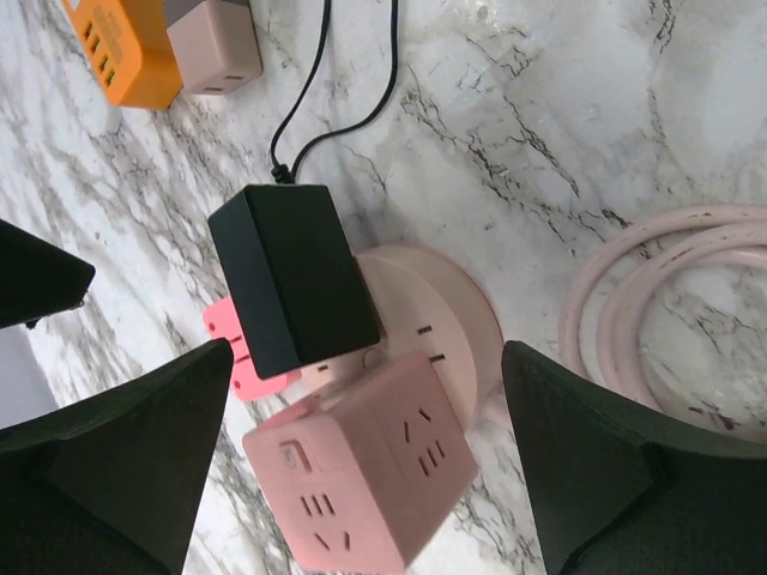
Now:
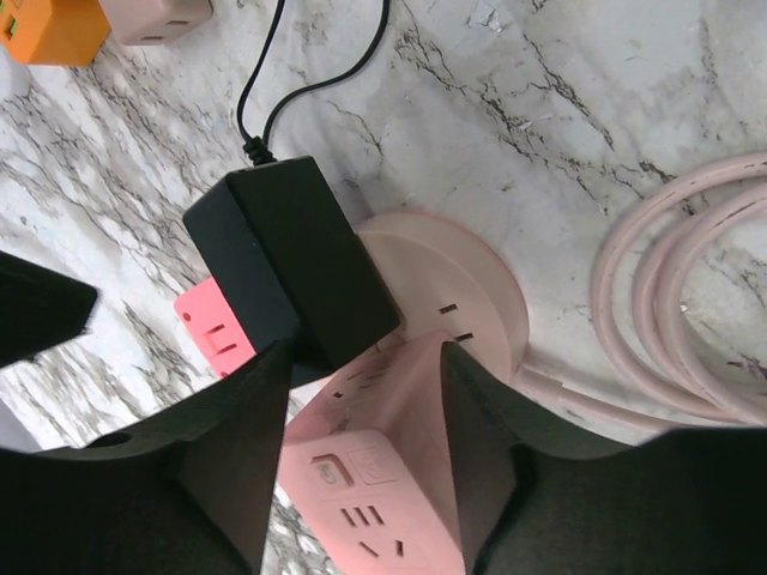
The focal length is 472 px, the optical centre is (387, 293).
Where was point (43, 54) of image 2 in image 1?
[132, 98]
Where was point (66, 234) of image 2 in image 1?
[128, 249]
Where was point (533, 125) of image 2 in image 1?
[511, 172]
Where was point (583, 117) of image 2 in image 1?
[553, 168]
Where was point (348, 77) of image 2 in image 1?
[362, 126]
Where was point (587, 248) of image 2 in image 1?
[558, 286]
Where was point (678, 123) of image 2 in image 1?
[634, 176]
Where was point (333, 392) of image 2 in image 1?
[316, 394]
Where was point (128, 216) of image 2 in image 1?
[179, 236]
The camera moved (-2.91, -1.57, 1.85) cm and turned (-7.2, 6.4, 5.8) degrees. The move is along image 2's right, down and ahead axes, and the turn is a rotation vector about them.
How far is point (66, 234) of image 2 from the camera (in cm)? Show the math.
Same point in image 1: (128, 249)
Lens distortion: small
Corrected for the turn = (128, 249) rotated by (7.2, -6.4, -5.8) degrees = (43, 215)
Parallax in x = 43 - 66 = -23 px
Pixels from centre = 43 - 387 = -344 px
Depth = (focal length * move right - pixels from centre * move ahead) / parallax = (472 * (-2.91) - (-344) * 1.85) / (-23) = (-1373.52 - (-636.4)) / (-23) = -737.12 / (-23) = 32.0 cm
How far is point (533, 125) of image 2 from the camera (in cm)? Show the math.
Same point in image 1: (511, 172)
Lens distortion: small
Corrected for the turn = (511, 172) rotated by (7.2, -6.4, -5.8) degrees = (444, 100)
Parallax in x = 444 - 533 = -89 px
Pixels from centre = 444 - 387 = 57 px
Depth = (focal length * move right - pixels from centre * move ahead) / parallax = (472 * (-2.91) - 57 * 1.85) / (-89) = (-1373.52 - 105.45) / (-89) = -1478.97 / (-89) = 16.6 cm
